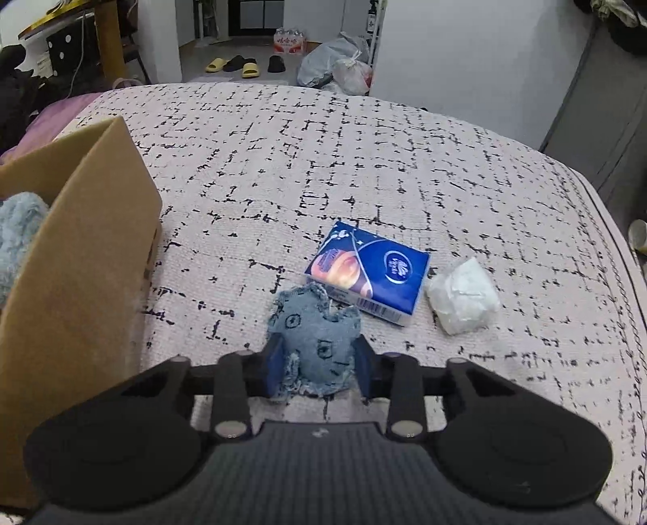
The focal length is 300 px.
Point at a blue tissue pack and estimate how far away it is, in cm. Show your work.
Position in the image: (366, 274)
Edge pixels: (316, 253), (419, 291)
Size in the image = sqrt((419 - 316)^2 + (291 - 253)^2) = 110 px
Real size: about 7.1 cm
Depth = focal length * real size / size in the image = 300 * 7.1 / 110 = 19.4 cm
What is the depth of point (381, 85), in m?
1.186
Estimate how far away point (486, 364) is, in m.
0.180
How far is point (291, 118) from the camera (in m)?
0.343
